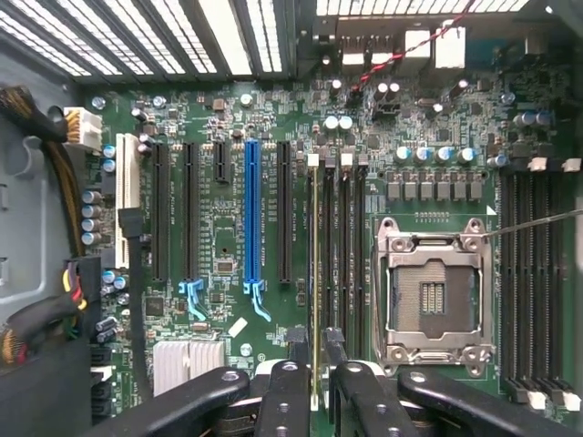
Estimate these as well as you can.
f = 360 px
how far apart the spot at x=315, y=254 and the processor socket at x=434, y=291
81 mm
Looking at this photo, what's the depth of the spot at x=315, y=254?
231 mm
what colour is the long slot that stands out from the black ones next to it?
bright blue
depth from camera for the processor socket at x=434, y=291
231 mm
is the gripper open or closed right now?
nearly closed
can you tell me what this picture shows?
a black robot gripper reaches over a green computer motherboard inside a case, with a metal-framed processor socket and rows of long slots.
